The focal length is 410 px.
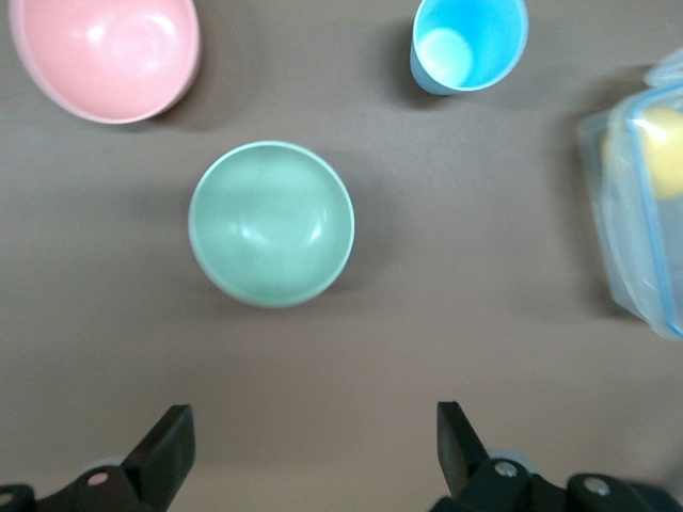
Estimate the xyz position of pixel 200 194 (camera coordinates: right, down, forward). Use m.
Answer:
(-0.122, -0.053, 0.349)

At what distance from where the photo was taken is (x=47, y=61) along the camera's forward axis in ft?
1.078

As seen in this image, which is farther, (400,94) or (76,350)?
(76,350)

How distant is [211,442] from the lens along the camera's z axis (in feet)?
1.438

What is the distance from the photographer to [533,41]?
1.172 feet

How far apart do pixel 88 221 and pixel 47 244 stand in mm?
48

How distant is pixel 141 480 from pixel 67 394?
40.2cm

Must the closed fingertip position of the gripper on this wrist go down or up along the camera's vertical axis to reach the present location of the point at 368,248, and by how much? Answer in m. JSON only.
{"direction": "up", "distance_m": 0.069}

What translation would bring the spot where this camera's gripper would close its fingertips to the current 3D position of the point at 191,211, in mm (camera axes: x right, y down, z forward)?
(-118, -98, 184)

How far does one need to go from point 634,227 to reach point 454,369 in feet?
0.676

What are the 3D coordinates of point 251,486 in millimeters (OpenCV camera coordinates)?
(-102, 251, 448)

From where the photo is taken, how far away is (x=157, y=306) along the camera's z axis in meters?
0.409

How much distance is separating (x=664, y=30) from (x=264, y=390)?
1.625 ft

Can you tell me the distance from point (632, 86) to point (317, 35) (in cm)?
28.4

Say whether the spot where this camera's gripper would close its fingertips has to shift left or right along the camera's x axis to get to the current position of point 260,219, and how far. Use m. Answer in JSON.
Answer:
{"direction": "left", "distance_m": 0.067}

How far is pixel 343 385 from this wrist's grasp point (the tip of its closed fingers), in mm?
272

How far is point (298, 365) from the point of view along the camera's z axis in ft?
1.382

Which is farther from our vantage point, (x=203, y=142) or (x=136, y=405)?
(x=136, y=405)

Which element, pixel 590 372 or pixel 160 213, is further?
pixel 590 372

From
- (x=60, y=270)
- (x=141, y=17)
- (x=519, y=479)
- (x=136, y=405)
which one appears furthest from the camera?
(x=136, y=405)

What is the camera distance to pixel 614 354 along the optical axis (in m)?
0.417

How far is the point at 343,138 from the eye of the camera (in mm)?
376

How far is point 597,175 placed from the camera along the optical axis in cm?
37.4

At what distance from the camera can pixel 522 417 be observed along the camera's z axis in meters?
0.432

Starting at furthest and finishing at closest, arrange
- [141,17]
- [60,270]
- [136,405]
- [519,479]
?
[136,405]
[60,270]
[141,17]
[519,479]

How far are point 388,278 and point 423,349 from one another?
0.268ft

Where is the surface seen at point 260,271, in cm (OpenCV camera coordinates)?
(-7.8, 1.3, 38.5)
